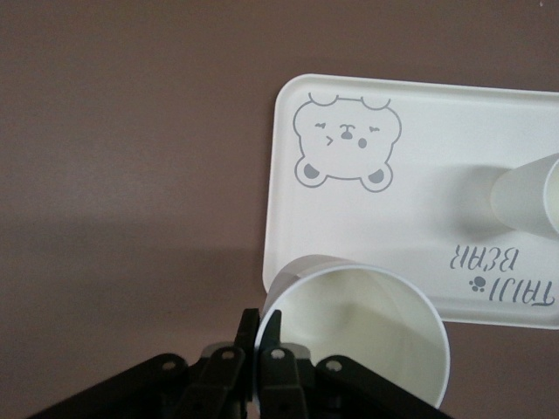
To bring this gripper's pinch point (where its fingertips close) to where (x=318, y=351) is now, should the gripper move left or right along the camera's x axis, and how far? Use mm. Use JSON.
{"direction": "right", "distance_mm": 32}

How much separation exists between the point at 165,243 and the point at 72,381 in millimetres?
167

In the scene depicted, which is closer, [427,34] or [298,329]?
[298,329]

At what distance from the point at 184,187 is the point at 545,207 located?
303 mm

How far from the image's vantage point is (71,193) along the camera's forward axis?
0.33m

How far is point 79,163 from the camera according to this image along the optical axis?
0.33 m

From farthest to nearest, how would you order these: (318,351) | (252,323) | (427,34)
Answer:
(427,34) > (318,351) > (252,323)

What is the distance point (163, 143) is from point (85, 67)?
0.350ft

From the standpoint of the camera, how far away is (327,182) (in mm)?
325

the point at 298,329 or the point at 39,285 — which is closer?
the point at 298,329

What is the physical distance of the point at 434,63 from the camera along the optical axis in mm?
324

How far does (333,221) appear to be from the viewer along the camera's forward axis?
325 mm

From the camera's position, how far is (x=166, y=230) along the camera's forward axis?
328mm

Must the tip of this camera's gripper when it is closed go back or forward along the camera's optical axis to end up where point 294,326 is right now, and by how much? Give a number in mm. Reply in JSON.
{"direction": "forward", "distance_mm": 42}

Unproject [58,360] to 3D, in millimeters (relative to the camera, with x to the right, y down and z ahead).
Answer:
(-221, 145, 331)

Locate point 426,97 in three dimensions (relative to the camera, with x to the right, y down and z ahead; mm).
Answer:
(138, -111, 322)

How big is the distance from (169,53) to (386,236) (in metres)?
0.27

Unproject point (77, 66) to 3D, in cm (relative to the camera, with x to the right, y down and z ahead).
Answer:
(-19.9, -14.3, 32.6)

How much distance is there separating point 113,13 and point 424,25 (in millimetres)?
302

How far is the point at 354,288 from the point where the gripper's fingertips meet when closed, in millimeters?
68

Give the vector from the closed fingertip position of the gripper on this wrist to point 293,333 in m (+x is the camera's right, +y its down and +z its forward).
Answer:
(0.017, 0.011, 0.042)

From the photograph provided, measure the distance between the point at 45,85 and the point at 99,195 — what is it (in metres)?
0.12

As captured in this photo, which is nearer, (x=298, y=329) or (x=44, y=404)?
(x=298, y=329)

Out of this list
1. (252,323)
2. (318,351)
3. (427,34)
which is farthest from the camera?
(427,34)

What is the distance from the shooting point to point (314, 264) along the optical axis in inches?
7.04

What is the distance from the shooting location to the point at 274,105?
32.6 cm

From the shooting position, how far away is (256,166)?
32.7 centimetres
